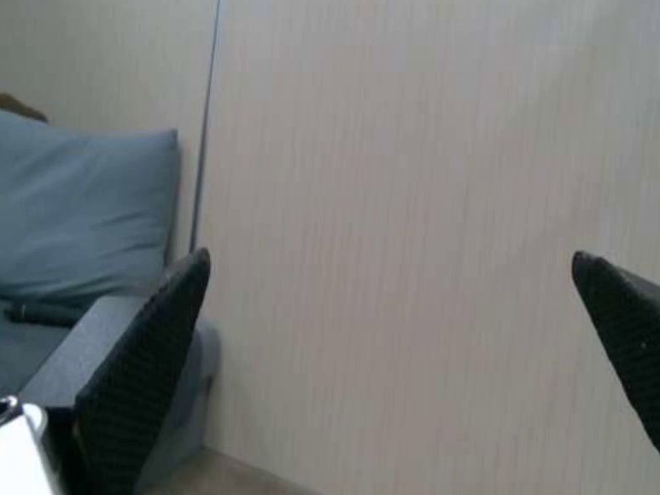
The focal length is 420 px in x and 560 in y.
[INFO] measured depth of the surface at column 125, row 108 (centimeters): 129
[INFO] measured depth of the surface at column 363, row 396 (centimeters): 104
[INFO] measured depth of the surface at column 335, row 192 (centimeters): 106
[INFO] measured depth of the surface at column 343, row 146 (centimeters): 105
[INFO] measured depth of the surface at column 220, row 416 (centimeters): 119
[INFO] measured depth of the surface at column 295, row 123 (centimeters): 110
